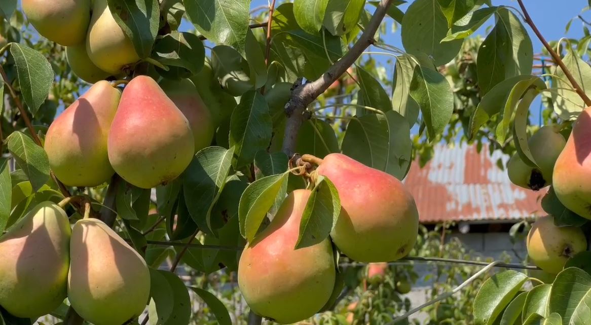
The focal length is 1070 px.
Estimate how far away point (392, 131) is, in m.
1.002
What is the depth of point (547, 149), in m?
1.040
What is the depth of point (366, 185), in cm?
85.4
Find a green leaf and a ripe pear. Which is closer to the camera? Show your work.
Green leaf: pixel (504, 52), depth ~ 105.9 cm
Ripe pear: pixel (149, 136), depth ~ 85.2 cm
Depths: 85.2 < 105.9
Closer: ripe pear
